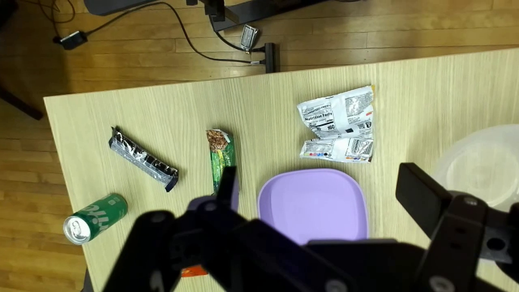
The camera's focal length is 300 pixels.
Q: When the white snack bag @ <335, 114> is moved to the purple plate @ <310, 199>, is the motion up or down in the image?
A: down
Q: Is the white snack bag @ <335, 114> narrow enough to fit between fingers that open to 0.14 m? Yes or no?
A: yes
